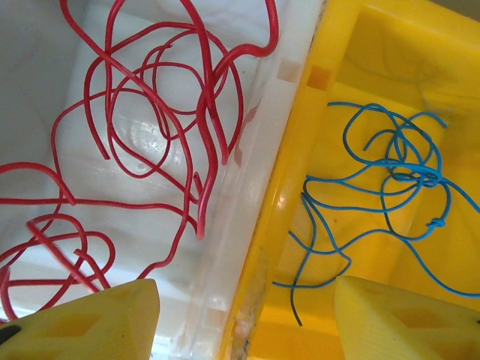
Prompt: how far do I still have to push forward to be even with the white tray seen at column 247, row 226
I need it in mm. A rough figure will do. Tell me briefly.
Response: Still 14mm.

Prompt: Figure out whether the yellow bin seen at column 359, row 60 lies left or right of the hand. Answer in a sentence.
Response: I'd say right.

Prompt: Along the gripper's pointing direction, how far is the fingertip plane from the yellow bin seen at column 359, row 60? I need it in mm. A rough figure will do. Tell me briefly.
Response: 65mm in the pointing direction.

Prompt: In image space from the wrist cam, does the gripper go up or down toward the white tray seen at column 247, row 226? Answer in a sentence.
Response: Move up in the image.

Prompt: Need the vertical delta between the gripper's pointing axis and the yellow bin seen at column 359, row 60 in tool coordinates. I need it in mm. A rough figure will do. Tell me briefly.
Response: Just 65mm up.

